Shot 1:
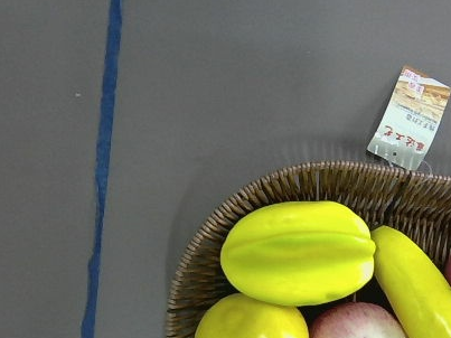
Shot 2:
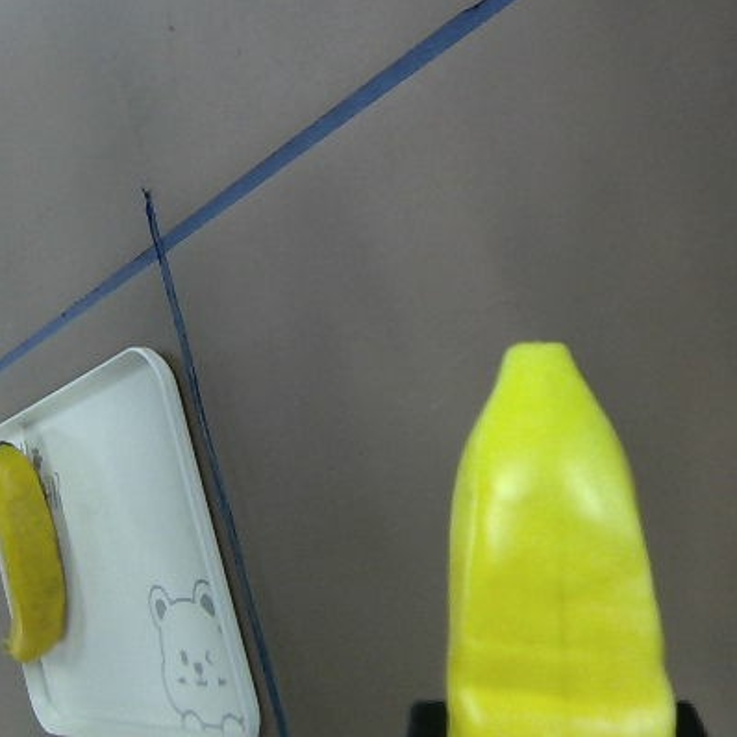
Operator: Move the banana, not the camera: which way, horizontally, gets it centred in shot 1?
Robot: left
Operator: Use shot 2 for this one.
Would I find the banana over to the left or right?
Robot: left
